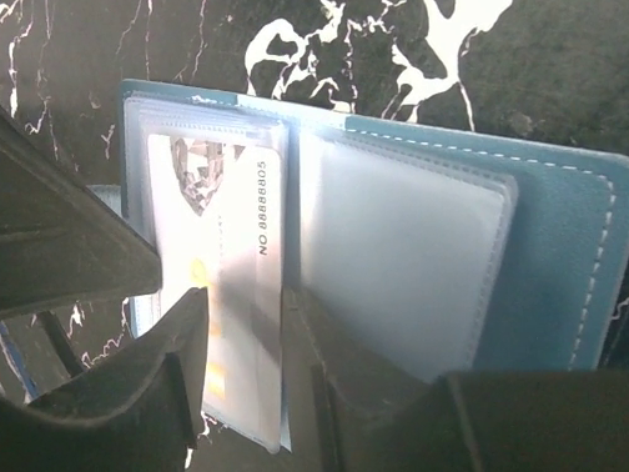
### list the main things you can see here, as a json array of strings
["blue card holder with stitched edges", "clear plastic sleeves", "white card with a diamond picture", "black marbled surface", "dark gripper fingers"]

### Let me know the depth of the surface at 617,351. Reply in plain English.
The depth of the surface at 617,351 is 10.4 centimeters.

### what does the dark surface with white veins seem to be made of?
marble, or something marble-look

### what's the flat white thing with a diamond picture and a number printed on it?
a plastic card

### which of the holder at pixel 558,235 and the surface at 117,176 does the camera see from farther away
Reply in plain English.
Of the pair the holder at pixel 558,235 and the surface at 117,176, the one farther out is the surface at 117,176.

